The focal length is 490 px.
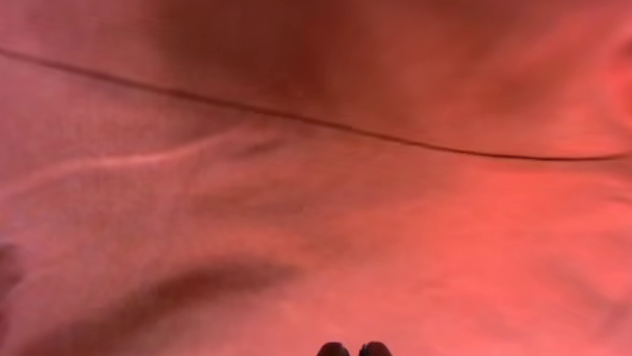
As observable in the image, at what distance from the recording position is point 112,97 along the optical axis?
142 mm

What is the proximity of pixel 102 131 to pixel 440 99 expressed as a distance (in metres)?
0.102

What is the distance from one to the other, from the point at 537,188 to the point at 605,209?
3.2cm

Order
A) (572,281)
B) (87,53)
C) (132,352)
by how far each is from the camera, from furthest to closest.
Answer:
(572,281)
(132,352)
(87,53)

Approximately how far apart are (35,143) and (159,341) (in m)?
0.071

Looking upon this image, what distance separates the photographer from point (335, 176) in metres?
0.158

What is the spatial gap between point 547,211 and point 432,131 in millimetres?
56

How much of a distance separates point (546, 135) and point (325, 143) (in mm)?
78

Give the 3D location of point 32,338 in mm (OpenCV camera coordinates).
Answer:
(-87, 49, 156)

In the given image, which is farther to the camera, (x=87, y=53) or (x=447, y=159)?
(x=447, y=159)

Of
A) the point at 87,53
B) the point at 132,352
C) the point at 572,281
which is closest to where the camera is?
the point at 87,53

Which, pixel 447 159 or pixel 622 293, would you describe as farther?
pixel 622 293

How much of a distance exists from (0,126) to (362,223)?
0.353 feet

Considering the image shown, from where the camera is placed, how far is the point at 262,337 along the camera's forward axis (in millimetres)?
168

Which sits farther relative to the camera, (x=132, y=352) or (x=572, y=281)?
(x=572, y=281)

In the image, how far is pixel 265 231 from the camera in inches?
6.27

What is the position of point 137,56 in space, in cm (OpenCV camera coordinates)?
(-4.9, -3.3, 14.1)

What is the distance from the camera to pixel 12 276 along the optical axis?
150 millimetres

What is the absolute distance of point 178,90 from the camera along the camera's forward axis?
0.144m

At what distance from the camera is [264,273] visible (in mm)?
163

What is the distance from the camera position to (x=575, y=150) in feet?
0.557

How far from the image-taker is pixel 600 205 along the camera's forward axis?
0.581ft

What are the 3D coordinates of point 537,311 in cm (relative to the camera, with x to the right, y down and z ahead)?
(8.7, 5.2, 18.4)
